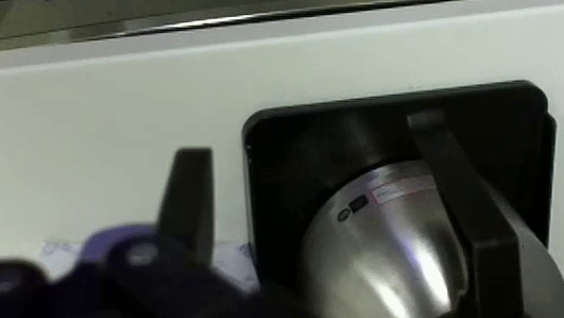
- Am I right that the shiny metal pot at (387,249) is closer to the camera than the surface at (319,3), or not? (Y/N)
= Y.
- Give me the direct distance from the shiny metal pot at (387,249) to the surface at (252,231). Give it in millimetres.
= 106
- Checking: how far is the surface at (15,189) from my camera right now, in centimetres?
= 52.2
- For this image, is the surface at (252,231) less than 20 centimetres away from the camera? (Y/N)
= N.
